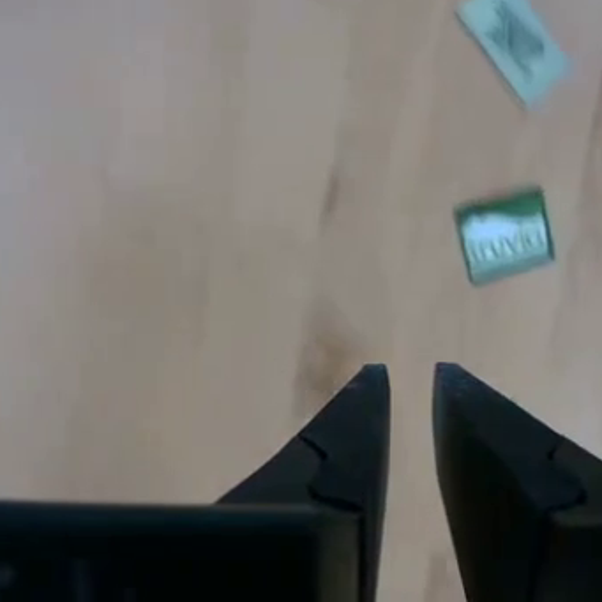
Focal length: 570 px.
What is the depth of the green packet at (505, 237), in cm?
30.4
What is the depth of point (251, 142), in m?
0.255
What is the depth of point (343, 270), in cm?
27.4
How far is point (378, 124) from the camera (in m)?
0.271
